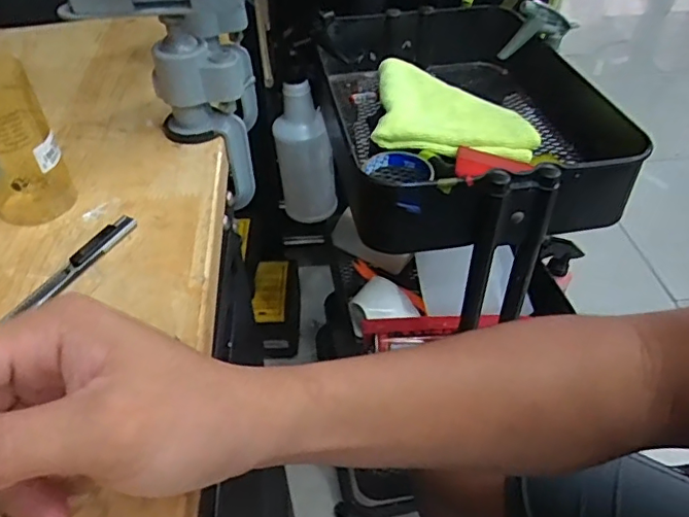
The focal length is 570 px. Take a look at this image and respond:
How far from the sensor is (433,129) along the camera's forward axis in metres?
0.678

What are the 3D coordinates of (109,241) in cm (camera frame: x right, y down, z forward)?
(-15.0, -1.1, 36.6)

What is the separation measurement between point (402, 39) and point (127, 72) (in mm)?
430

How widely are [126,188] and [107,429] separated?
26.1cm

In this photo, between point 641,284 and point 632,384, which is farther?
point 641,284

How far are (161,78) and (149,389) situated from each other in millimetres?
297

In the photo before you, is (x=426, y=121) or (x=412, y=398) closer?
(x=412, y=398)

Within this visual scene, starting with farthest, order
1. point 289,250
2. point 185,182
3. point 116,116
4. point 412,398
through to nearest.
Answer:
point 289,250, point 116,116, point 185,182, point 412,398

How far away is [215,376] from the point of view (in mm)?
230

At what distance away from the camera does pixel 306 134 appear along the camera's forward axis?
2.658 feet

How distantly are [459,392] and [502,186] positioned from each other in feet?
0.934

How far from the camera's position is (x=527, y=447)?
0.993 feet

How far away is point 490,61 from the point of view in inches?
33.19

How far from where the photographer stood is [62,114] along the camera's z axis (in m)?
0.499

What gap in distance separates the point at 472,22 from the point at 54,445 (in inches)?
31.70

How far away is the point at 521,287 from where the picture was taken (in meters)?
0.619

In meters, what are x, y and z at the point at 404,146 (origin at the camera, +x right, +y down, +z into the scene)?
(0.070, -0.132, 0.677)

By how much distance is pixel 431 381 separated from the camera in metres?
0.284

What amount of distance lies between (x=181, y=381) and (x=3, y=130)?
23.0 centimetres

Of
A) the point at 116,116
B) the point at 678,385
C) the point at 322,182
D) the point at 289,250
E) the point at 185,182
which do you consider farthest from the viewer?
the point at 289,250

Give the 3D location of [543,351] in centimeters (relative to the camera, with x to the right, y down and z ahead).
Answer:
(10.8, 5.1, 31.2)

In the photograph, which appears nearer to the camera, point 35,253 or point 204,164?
point 35,253

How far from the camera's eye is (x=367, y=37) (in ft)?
2.706
